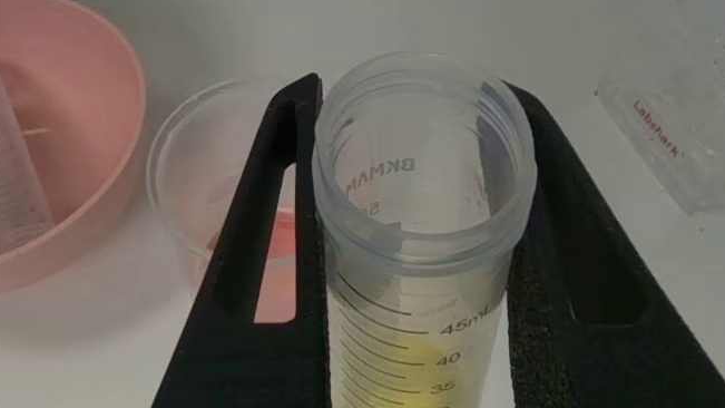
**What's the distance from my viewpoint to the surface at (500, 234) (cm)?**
9.7 cm

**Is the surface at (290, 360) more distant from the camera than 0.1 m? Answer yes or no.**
no

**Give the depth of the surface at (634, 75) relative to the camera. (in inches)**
16.5 in

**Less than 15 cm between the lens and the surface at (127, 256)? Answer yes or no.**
no

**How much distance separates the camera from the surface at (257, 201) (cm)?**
9.9 cm

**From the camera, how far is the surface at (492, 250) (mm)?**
97 mm

